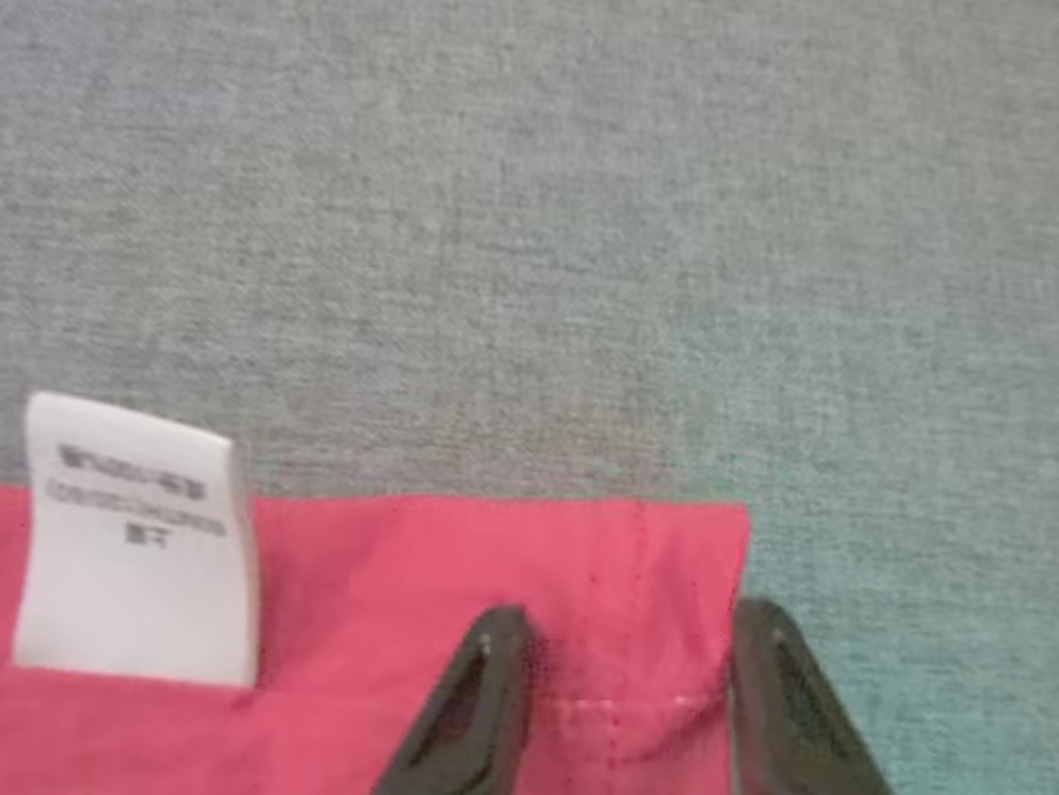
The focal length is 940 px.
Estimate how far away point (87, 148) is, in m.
0.149
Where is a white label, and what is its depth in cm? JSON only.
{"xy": [133, 538], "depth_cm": 10.2}
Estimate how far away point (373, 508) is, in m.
0.118
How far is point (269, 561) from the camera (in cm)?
11.5
